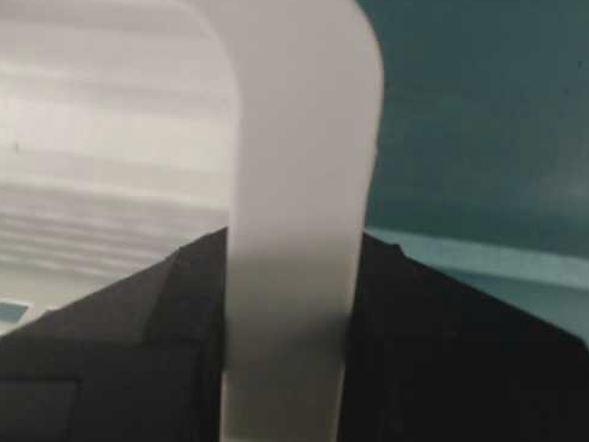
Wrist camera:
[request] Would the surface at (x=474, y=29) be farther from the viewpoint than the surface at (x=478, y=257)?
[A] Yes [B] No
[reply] B
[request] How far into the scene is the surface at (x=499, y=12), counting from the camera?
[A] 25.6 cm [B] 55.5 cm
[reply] A
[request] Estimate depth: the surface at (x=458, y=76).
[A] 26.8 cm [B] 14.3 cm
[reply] A
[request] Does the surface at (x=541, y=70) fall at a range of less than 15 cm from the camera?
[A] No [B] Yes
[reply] A
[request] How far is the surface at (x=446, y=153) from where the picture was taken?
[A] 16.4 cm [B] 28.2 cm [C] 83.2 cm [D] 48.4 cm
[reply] B
